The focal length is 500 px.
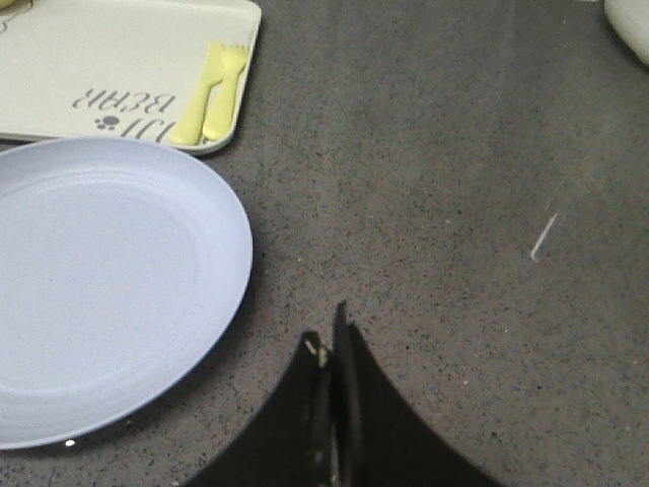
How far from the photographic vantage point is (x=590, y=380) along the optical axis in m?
0.309

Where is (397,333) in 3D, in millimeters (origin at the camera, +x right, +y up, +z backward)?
(48, -65, -320)

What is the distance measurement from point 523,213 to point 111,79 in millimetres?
384

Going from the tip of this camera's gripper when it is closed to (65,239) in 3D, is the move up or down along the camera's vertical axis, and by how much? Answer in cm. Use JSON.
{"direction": "up", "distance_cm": 2.6}

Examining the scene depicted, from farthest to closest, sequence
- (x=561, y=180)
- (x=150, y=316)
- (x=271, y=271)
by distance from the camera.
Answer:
(x=561, y=180) > (x=271, y=271) > (x=150, y=316)

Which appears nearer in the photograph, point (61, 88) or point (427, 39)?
point (61, 88)

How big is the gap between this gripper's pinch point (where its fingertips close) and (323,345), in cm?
1.6

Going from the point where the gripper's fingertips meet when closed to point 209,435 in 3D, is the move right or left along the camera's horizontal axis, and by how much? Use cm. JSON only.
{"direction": "left", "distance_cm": 6.3}

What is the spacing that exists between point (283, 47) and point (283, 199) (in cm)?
22.6

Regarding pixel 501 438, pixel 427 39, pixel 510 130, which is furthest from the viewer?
pixel 427 39

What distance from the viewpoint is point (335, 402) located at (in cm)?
9.5

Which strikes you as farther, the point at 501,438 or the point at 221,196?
the point at 221,196

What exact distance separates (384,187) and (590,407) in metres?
0.207

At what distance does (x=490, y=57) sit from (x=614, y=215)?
23.8 centimetres

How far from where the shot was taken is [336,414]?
0.097 m

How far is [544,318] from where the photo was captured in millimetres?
337

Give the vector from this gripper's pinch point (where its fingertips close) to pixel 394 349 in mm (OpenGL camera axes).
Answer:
(43, -42, -196)

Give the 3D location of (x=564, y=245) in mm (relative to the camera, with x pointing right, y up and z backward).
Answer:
(184, -10, -380)

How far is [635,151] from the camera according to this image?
0.461 meters

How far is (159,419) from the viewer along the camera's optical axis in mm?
275

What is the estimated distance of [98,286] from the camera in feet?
1.067

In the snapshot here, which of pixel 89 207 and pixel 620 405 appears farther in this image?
pixel 89 207

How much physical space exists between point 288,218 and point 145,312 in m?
0.122

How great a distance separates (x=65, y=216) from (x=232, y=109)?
16.4 centimetres

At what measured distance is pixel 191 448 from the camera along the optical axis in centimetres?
26.7

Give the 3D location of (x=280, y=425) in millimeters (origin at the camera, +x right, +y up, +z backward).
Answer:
(-6, -29, -76)

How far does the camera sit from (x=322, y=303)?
33.0cm
